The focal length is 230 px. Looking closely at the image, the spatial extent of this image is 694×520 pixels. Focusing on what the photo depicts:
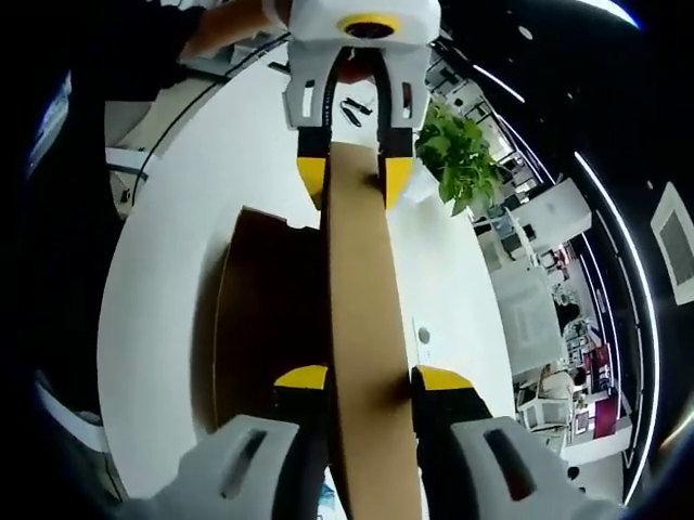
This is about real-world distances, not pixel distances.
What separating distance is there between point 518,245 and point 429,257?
3.899m

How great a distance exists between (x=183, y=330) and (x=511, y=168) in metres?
6.200

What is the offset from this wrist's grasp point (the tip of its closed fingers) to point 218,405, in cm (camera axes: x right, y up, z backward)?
(-14.6, -7.6, -2.2)

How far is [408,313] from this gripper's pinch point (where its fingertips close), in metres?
0.374

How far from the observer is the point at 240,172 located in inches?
14.32

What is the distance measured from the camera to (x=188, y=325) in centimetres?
22.4

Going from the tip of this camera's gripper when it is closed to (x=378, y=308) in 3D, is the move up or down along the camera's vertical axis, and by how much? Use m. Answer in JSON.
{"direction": "up", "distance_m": 0.031}

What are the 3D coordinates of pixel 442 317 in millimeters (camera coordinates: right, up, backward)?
(210, -141, -566)

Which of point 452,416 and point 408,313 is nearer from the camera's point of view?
point 452,416

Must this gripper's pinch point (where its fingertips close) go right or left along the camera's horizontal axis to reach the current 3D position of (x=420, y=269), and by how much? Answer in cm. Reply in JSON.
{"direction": "right", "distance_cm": 13.8}

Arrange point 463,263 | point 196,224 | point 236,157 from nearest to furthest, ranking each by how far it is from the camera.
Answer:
point 196,224 < point 236,157 < point 463,263

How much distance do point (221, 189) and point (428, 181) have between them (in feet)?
1.736

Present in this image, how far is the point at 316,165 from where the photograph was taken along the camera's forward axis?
0.158 meters

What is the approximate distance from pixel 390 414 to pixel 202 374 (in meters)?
0.254

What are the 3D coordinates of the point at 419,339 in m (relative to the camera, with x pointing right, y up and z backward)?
(0.124, -0.167, -0.477)

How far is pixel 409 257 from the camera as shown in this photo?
0.578 m

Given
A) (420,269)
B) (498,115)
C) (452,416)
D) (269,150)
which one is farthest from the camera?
(498,115)

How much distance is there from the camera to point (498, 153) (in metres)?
4.535

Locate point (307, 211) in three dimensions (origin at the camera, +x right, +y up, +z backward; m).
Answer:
(-0.109, 0.103, -0.430)

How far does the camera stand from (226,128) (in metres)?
0.375

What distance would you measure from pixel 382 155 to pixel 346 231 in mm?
72

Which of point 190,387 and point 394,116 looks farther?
point 190,387

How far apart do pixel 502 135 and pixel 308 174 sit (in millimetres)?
6353

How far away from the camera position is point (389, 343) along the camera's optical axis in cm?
11.6

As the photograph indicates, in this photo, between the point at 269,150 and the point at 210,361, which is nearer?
the point at 210,361

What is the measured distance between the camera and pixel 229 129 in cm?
38.0

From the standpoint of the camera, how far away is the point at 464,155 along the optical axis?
0.514 metres
